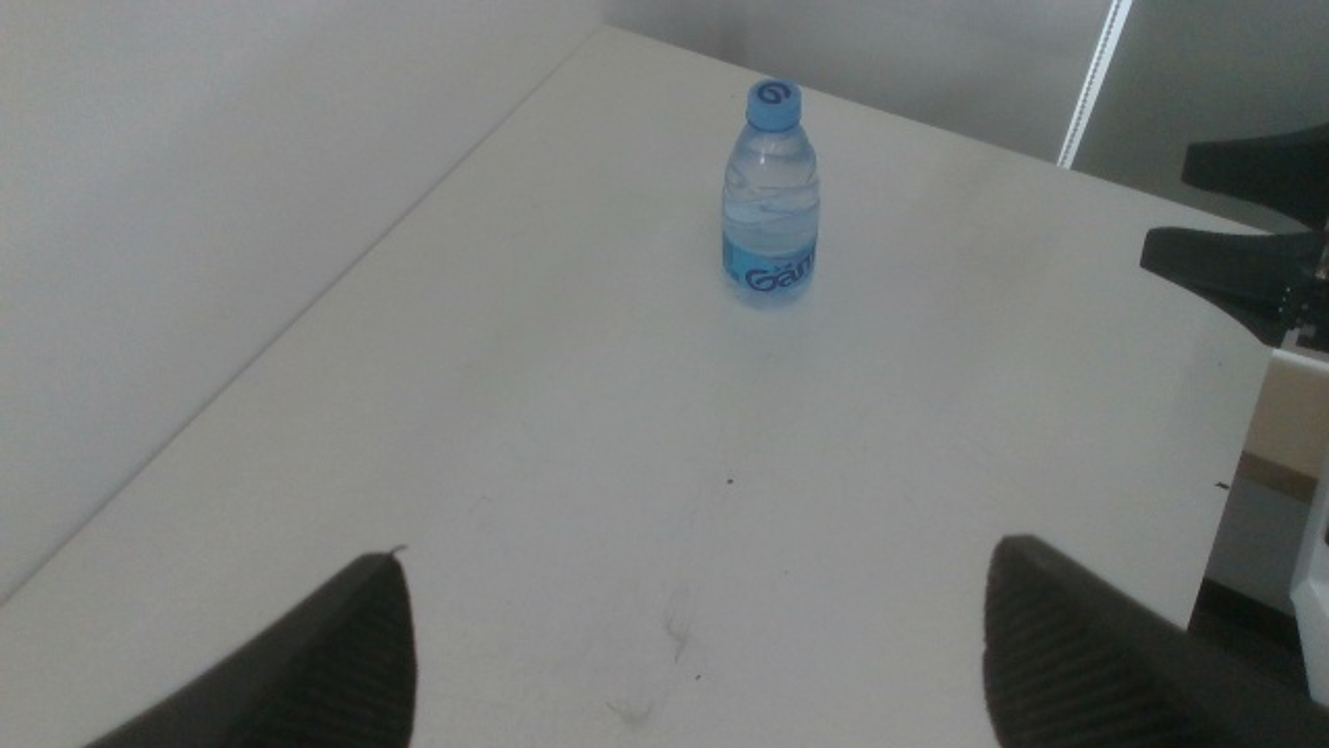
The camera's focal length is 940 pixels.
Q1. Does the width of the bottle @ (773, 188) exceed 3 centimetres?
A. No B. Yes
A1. B

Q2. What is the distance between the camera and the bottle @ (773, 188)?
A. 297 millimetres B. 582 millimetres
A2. B

